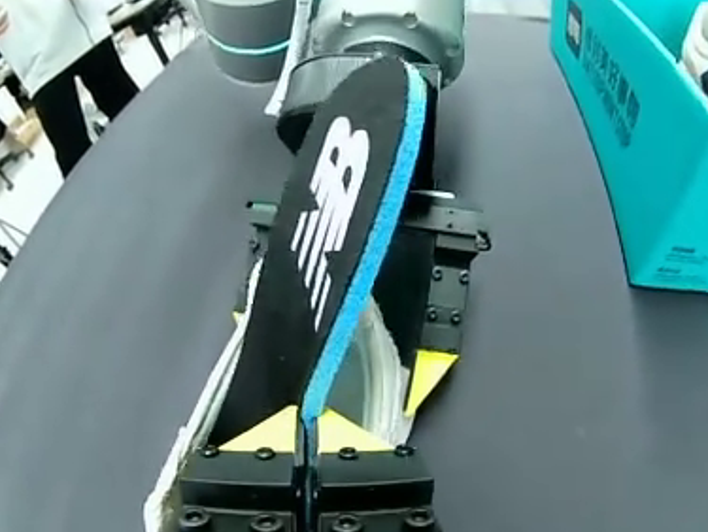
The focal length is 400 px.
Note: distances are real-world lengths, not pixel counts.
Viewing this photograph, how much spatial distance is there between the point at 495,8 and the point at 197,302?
2.022 feet

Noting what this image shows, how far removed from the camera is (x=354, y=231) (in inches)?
3.87

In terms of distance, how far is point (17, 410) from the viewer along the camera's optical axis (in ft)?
0.820

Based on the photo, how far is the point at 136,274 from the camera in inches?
12.48

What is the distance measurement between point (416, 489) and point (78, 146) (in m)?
1.489

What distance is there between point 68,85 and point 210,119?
1024 millimetres

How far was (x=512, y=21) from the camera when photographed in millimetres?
477

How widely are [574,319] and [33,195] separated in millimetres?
3130

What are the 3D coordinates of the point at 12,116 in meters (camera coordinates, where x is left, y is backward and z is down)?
(3.166, -2.492, -1.439)

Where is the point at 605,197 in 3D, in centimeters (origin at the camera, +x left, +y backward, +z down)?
(-20.7, -27.4, -5.5)

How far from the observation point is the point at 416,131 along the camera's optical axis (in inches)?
3.57

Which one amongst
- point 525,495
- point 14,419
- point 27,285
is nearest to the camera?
point 525,495

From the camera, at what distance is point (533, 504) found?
0.562 feet

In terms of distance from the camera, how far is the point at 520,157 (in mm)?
314

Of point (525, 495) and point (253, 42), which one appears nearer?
point (525, 495)

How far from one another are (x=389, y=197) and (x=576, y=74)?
0.374 m

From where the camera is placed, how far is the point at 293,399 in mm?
106

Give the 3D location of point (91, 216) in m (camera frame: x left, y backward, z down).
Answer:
(0.305, -0.388, -0.059)

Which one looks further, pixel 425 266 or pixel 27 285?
pixel 27 285

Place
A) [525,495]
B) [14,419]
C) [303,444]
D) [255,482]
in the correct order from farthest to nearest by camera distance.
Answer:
[14,419]
[525,495]
[303,444]
[255,482]

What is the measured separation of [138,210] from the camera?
371mm

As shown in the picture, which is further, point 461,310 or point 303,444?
point 461,310

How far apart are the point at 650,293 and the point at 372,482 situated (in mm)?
255
